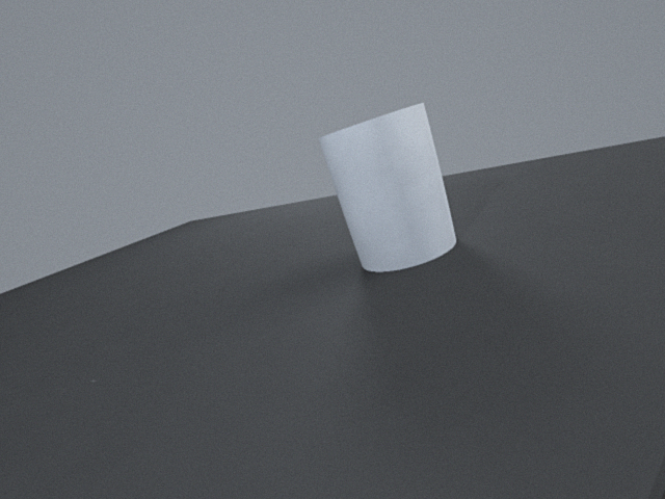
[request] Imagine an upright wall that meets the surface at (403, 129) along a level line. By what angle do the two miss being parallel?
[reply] 0 deg
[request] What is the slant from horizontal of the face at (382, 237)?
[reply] 88 deg
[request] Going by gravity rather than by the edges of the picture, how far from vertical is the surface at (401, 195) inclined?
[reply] 1 deg
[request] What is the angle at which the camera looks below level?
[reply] 14 deg
